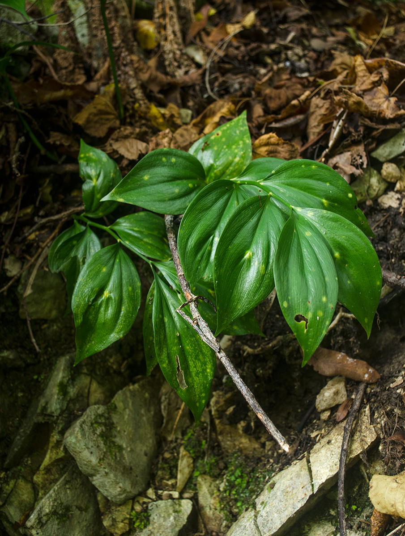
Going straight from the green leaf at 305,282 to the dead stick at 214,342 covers 6.0 cm.
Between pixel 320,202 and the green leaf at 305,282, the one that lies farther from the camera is pixel 320,202.
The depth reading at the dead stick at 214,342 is 21.6 cm.
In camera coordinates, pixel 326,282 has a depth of 21.0 cm.
